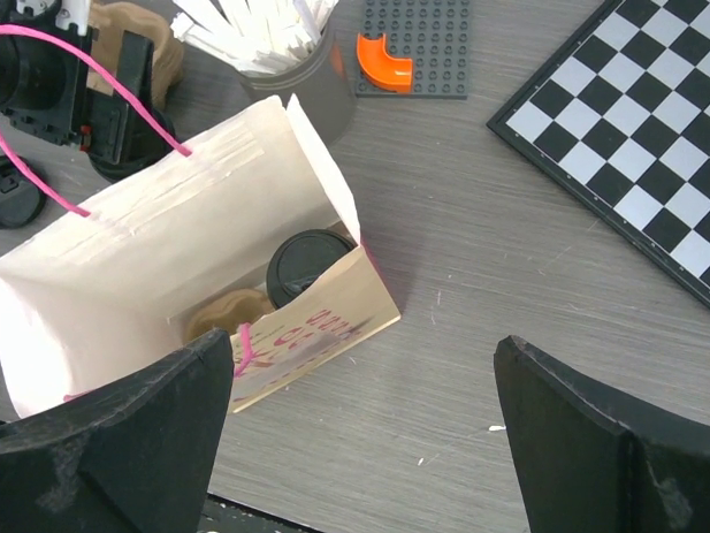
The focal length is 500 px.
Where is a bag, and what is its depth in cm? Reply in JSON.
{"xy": [99, 290], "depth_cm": 38.2}
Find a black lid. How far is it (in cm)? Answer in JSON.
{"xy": [7, 200], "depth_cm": 60.2}
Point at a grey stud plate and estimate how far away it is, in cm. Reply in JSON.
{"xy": [424, 25], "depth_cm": 57.9}
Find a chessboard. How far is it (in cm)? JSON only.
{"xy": [688, 115], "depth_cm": 51.6}
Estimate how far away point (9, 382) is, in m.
0.287
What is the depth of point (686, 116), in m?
0.516
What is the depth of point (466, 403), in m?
0.514
